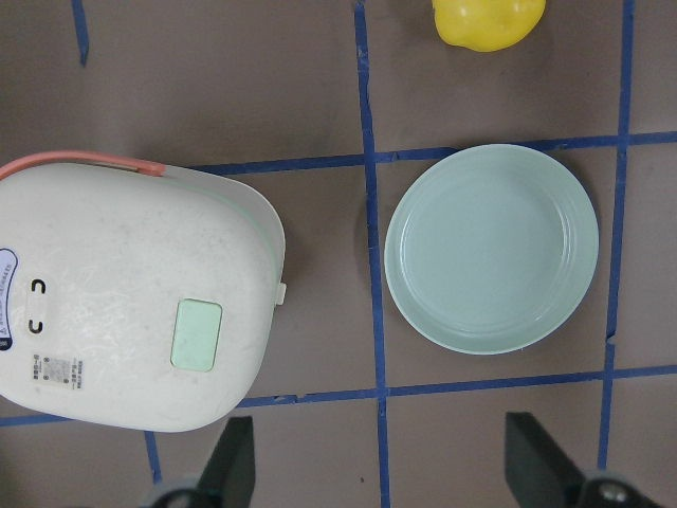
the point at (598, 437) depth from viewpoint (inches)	21.1
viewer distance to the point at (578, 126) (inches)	18.1
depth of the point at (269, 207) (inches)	16.3
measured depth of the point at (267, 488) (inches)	21.2
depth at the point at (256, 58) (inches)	17.3
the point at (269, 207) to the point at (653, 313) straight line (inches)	16.0
